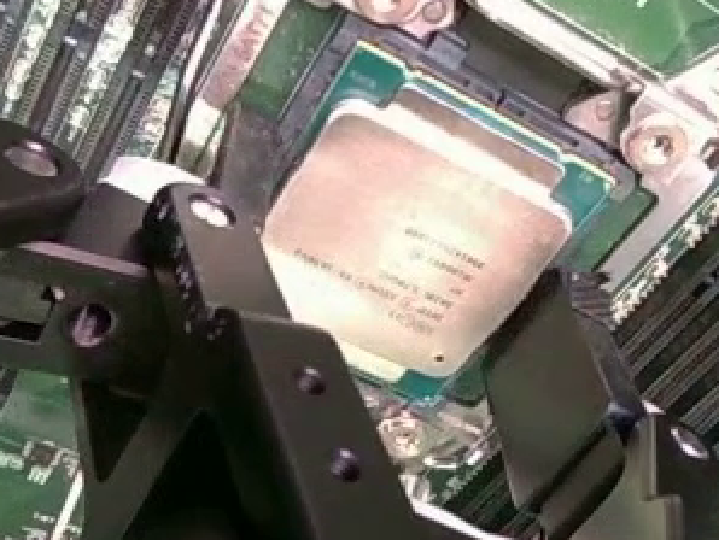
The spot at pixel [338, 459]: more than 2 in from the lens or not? yes
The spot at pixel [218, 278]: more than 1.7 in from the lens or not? yes
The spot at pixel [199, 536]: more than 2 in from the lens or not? yes
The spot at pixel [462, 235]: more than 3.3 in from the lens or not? yes
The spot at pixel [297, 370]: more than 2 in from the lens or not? yes
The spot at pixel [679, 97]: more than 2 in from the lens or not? yes
